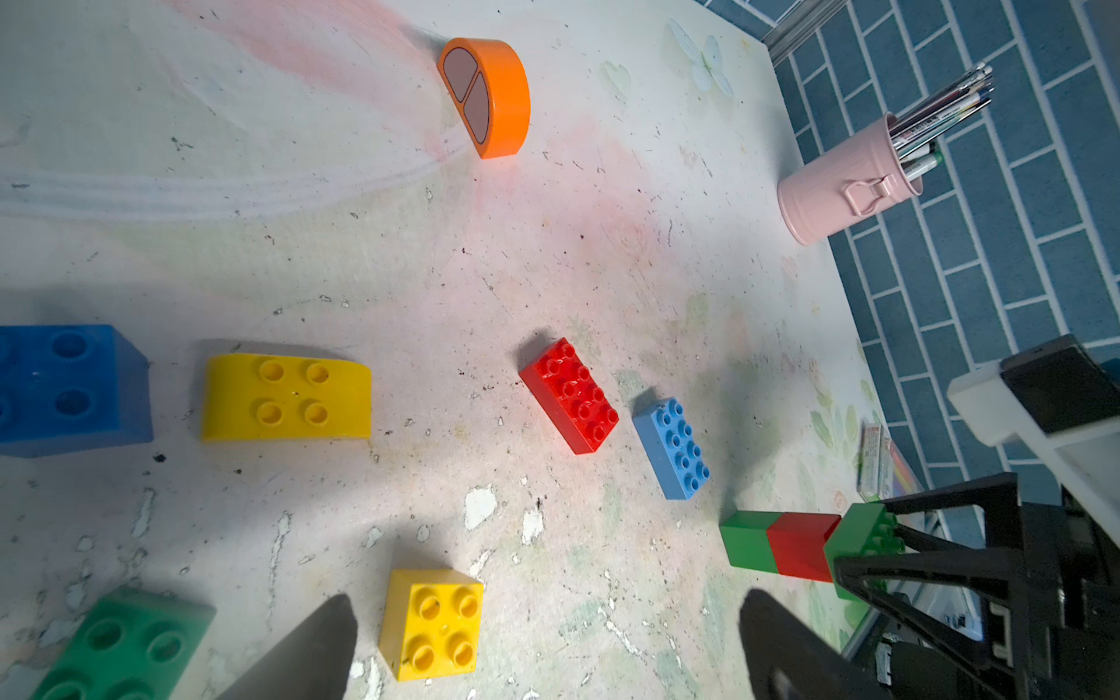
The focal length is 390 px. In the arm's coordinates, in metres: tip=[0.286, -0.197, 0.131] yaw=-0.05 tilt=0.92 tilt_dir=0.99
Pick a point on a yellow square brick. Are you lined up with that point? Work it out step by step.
Yellow square brick: at (433, 623)
Spot straight below the gripper: (411, 547)
Offset right in the picture ≈ -0.001 m
Offset up in the picture ≈ -0.023 m
Picture right, in the arm's axes = (cos(yaw), sin(yaw)) = (cos(-0.05), sin(-0.05)) = (0.999, -0.050)
Picture up, in the arm's axes = (-sin(yaw), cos(yaw)) = (0.050, 0.999)
Move = offset right × picture right + offset up × picture up = -0.001 × (0.999, -0.050) + (-0.023) × (0.050, 0.999) = (-0.002, -0.023) m
Target = tip + move = (0.286, -0.197) + (-0.002, -0.023) = (0.284, -0.220) m
Length of the move = √((-0.002)² + (-0.023)²) = 0.023 m
Lined up (within 0.02 m)? 0.023 ≥ 0.02, so no
